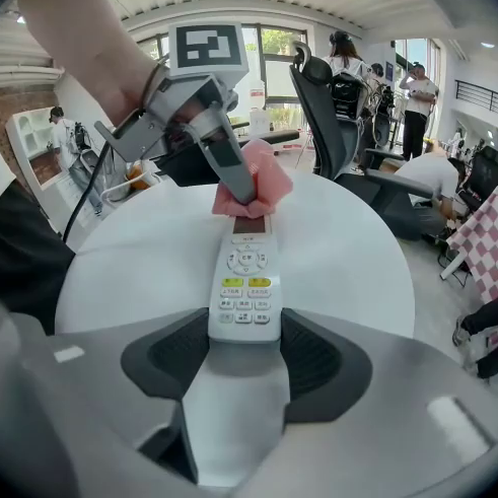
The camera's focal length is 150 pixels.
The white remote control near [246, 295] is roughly 4.9 cm across.
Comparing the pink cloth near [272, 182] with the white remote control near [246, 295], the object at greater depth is the pink cloth.
